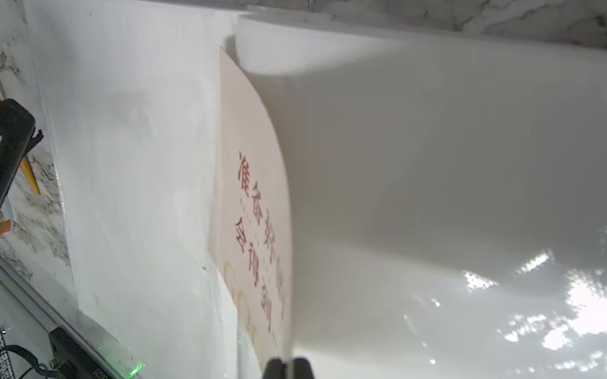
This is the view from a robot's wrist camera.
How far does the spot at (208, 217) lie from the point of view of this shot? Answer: approx. 182 millimeters
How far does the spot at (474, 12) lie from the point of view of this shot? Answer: approx. 105 millimeters
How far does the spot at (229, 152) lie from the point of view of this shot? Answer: approx. 148 millimeters
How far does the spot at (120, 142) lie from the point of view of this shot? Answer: approx. 211 millimeters
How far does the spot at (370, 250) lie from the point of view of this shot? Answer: approx. 123 millimeters
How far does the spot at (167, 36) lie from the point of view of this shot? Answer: approx. 162 millimeters
